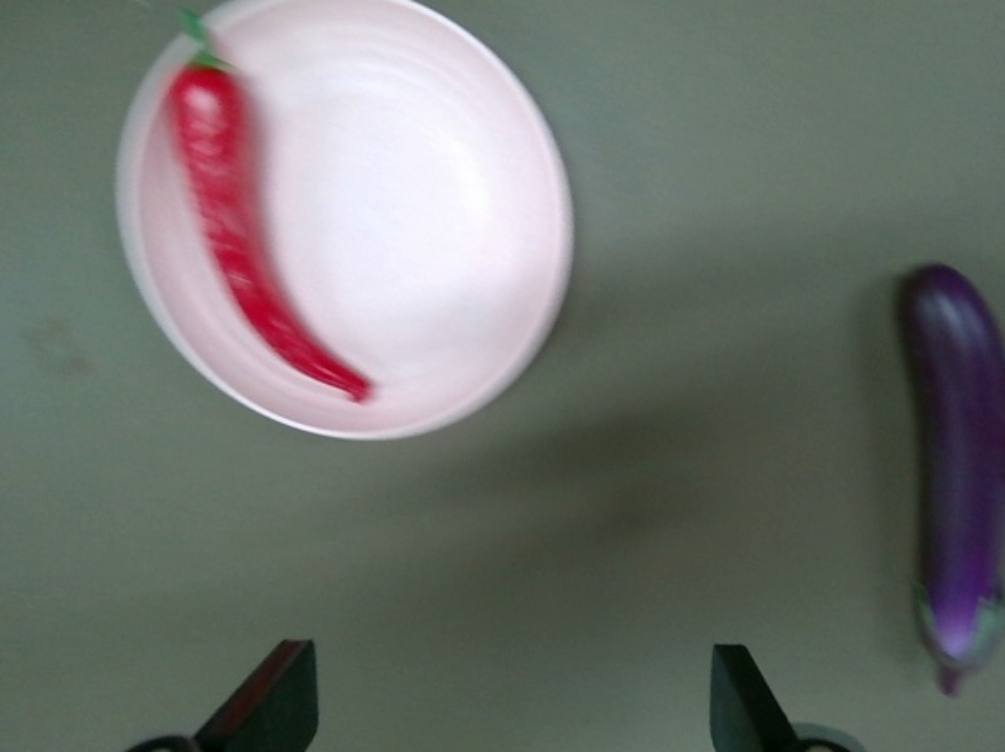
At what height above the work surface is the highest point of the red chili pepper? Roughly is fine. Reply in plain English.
Its top is 0.03 m up.
